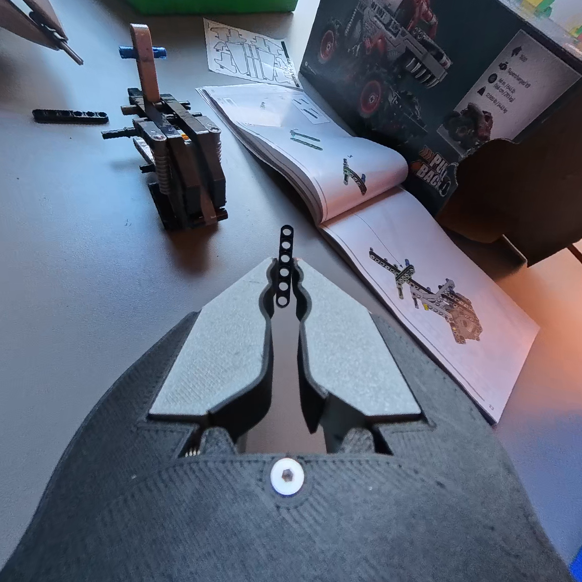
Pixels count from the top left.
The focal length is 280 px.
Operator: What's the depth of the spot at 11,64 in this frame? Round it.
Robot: From the lens, the spot at 11,64 is about 21 centimetres away.
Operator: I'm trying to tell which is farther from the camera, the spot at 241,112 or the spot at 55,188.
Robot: Depth comparison of the spot at 241,112 and the spot at 55,188: the farther is the spot at 241,112.
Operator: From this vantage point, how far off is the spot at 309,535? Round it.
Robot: The distance between the lens and the spot at 309,535 is 4 centimetres.
